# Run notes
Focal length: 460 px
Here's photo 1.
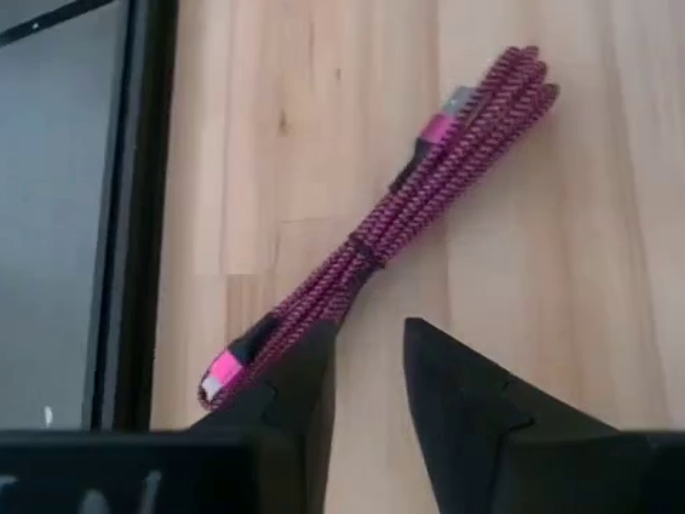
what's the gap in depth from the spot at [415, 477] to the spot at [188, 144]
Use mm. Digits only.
60
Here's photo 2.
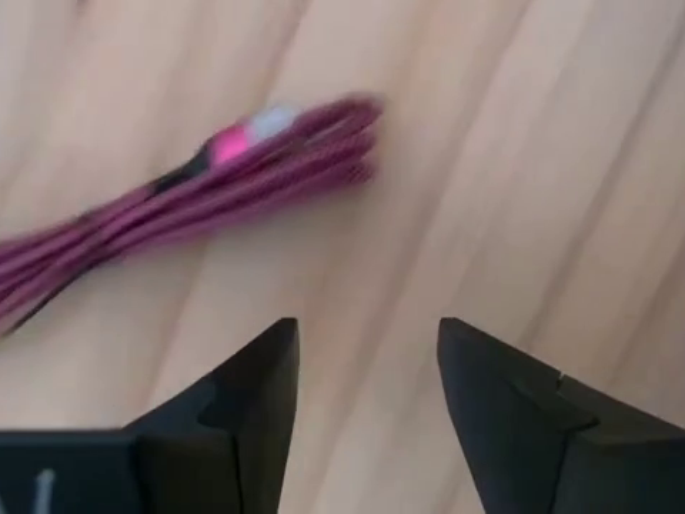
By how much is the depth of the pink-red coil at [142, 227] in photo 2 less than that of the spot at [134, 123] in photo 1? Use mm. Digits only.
86
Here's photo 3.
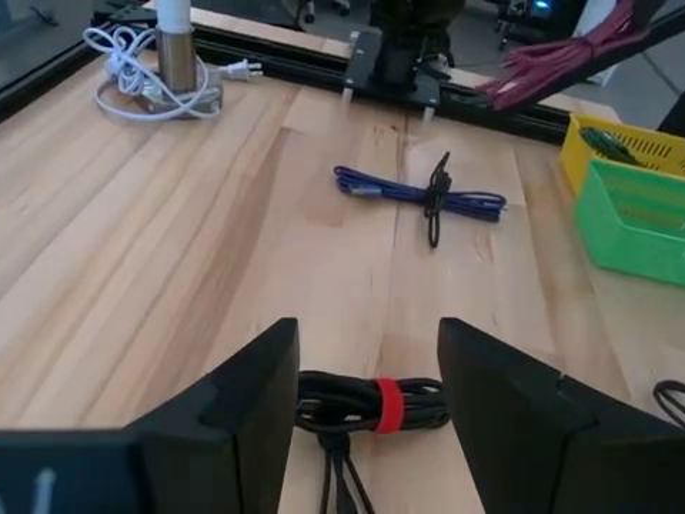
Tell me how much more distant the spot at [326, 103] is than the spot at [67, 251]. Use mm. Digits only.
246
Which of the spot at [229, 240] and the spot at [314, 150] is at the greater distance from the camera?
spot at [314, 150]
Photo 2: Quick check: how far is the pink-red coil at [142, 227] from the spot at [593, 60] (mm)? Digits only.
123
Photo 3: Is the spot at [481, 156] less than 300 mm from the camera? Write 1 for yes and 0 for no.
0
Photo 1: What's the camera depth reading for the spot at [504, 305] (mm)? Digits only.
142
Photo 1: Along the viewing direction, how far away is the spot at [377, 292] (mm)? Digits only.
159
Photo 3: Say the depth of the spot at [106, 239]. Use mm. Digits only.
350
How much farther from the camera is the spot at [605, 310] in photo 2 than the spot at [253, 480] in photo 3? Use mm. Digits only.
54
